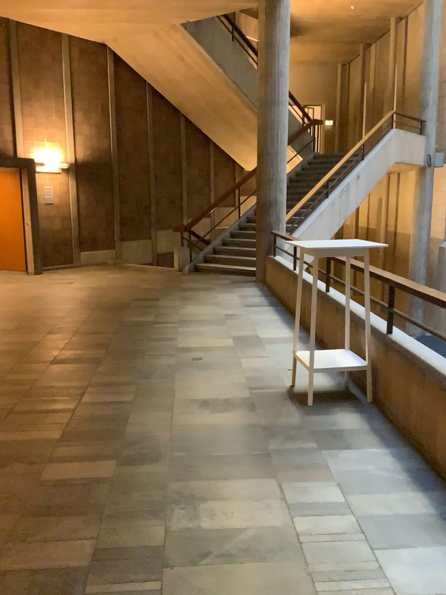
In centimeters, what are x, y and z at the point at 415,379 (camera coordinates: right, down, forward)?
(119, 51, 349)

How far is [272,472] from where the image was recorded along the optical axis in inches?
124

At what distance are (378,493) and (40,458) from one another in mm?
1911

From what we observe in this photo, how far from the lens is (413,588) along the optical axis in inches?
87.0

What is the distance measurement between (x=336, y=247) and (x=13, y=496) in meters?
2.58

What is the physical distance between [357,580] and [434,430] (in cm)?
124

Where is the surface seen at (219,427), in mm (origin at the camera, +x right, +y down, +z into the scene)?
(-21, 860, 3748)

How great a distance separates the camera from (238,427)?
148 inches

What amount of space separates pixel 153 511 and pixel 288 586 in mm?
807

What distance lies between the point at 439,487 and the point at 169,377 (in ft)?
7.83

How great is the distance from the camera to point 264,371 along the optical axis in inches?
192

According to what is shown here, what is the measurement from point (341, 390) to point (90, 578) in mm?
2601

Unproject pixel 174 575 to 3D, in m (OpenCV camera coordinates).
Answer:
(-0.19, 1.12, 2.29)

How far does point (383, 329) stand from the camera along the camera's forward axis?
13.6 ft

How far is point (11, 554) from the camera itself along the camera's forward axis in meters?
2.43

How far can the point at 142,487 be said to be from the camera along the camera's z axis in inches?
117

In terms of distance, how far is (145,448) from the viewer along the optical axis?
3.44 m

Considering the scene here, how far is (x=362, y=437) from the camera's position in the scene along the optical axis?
11.8 feet
